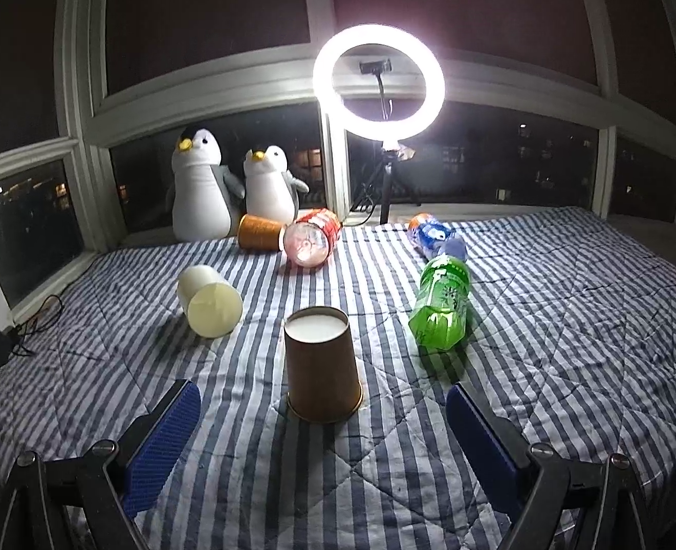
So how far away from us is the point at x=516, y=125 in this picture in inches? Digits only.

28.7

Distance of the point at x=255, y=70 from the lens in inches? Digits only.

24.4

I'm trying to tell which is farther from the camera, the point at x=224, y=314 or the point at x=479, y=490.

point at x=224, y=314

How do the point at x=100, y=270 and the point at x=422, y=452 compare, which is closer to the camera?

point at x=422, y=452

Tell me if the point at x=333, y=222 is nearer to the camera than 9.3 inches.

no

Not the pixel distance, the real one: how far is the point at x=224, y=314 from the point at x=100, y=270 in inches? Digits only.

19.9

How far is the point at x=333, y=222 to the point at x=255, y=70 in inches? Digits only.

17.2

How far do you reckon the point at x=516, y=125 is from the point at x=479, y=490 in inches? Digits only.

35.6

